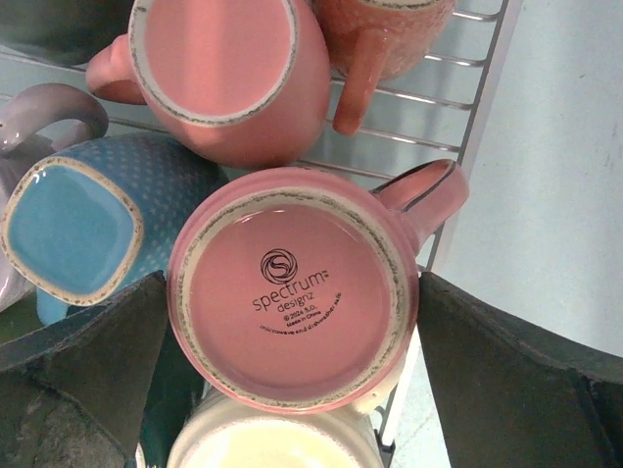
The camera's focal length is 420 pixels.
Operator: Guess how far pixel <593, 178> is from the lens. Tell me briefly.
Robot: 28.4 cm from the camera.
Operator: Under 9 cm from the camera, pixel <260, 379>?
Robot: no
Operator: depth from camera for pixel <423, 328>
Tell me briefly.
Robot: About 13.9 cm from the camera.
